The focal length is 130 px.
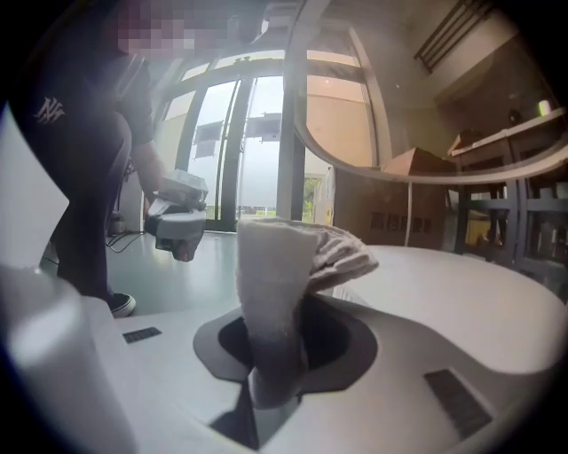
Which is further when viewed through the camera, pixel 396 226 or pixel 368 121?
pixel 368 121

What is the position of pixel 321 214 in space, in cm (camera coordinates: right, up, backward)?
(17.5, 6.3, -67.7)

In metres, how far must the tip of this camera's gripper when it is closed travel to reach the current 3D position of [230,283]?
0.465

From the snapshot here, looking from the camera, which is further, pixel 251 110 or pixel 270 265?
pixel 251 110

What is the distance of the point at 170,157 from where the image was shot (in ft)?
5.008

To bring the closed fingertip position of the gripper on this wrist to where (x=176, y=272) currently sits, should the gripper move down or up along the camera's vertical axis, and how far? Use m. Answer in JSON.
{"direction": "down", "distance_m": 0.155}

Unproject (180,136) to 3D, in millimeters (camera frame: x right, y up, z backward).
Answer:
(-1604, 1340, -1458)

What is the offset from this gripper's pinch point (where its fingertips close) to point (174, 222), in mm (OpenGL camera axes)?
(-136, 58, -33)

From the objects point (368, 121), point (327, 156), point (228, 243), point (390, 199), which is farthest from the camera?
point (368, 121)

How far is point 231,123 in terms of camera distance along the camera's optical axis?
1417 millimetres

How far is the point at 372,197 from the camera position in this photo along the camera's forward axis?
483mm

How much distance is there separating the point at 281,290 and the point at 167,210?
213 millimetres

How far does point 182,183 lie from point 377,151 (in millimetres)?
1959

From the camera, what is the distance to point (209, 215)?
1.553 meters

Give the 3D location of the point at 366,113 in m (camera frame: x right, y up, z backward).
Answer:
(1.104, 1.582, -1.364)

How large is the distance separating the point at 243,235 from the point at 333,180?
0.506m

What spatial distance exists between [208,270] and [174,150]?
2.155 metres

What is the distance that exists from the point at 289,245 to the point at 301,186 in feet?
4.768

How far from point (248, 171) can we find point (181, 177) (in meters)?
1.417

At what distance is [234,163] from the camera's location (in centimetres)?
145.7

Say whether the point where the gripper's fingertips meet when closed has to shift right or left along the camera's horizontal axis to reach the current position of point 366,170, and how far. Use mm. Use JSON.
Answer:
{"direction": "right", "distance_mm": 276}

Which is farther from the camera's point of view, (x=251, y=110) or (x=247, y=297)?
(x=251, y=110)

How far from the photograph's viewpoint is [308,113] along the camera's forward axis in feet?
4.639

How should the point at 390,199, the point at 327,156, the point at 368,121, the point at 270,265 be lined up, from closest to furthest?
the point at 270,265, the point at 327,156, the point at 390,199, the point at 368,121

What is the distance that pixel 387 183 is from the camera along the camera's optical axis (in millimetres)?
477

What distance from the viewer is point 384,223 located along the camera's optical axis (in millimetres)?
488

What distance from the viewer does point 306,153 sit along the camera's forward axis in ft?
4.767
